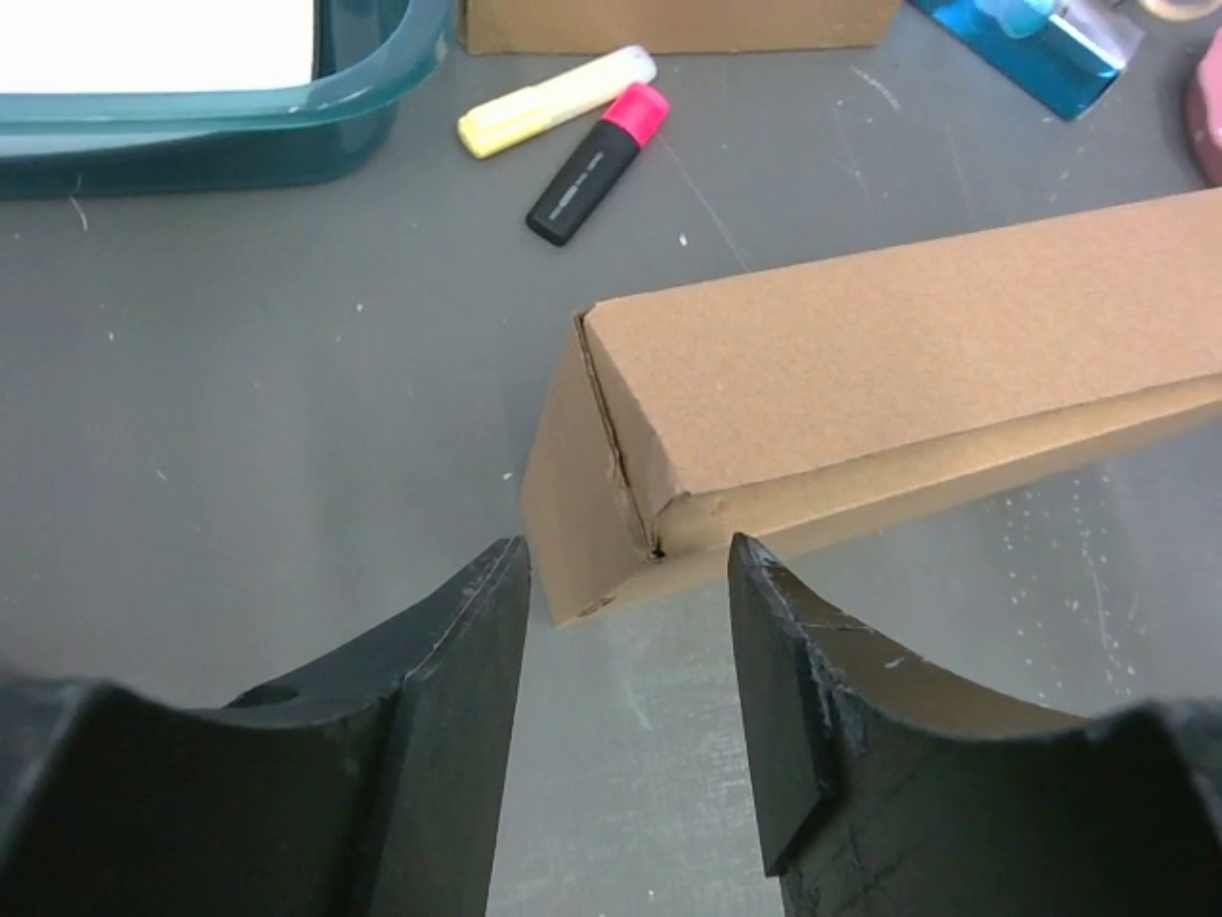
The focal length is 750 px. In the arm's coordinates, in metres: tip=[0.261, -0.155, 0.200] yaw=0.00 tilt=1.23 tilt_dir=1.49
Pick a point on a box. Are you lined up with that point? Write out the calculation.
Box: at (808, 405)
Going straight down, the gripper lands at: (537, 648)
Gap right in the image ≈ 0.039 m
Gap up in the image ≈ 0.033 m
Image right, in the arm's axes = (cos(yaw), sin(yaw)) = (cos(0.00), sin(0.00)) = (1.000, 0.000)
Image up, in the arm's axes = (-sin(yaw), cos(yaw)) = (0.000, 1.000)
Move = gap right * image right + gap up * image up = 0.039 * (1.000, 0.000) + 0.033 * (0.000, 1.000) = (0.039, 0.033) m
Target = tip + move = (0.261, -0.155) + (0.039, 0.033) = (0.300, -0.122) m
Length of the move = sqrt(0.039^2 + 0.033^2) = 0.051 m
Lined up (within 0.02 m)? 0.051 >= 0.02, so no
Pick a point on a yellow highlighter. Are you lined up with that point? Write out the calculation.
Yellow highlighter: at (510, 119)
Going straight down, the gripper lands at: (537, 648)
Gap right in the image ≈ -0.027 m
Gap up in the image ≈ 0.259 m
Image right, in the arm's axes = (cos(yaw), sin(yaw)) = (cos(0.00), sin(0.00)) = (1.000, 0.000)
Image up, in the arm's axes = (-sin(yaw), cos(yaw)) = (0.000, 1.000)
Move = gap right * image right + gap up * image up = -0.027 * (1.000, 0.000) + 0.259 * (0.000, 1.000) = (-0.027, 0.259) m
Target = tip + move = (0.261, -0.155) + (-0.027, 0.259) = (0.234, 0.104) m
Length of the move = sqrt((-0.027)^2 + 0.259^2) = 0.260 m
Lined up (within 0.02 m)? 0.260 >= 0.02, so no
